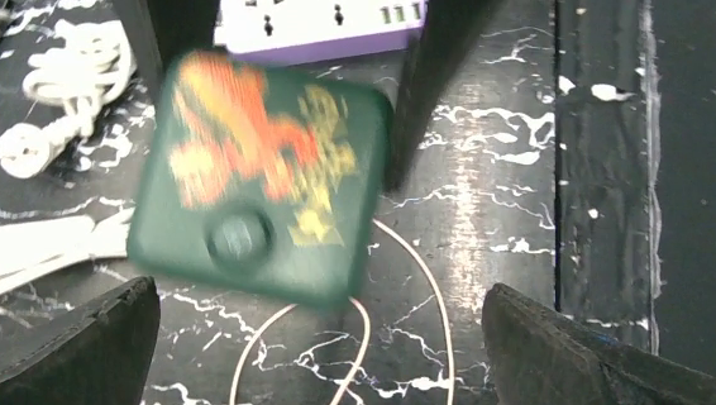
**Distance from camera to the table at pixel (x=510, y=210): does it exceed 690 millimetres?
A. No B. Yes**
A

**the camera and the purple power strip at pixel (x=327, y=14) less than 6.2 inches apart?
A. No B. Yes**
A

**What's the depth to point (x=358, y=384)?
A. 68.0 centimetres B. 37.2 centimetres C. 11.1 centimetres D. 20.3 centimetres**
B

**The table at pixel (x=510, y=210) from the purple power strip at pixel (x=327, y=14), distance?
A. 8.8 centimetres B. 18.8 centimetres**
B

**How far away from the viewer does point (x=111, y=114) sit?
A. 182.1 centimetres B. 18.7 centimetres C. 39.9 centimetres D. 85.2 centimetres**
C

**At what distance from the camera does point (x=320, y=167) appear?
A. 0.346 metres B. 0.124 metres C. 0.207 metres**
B

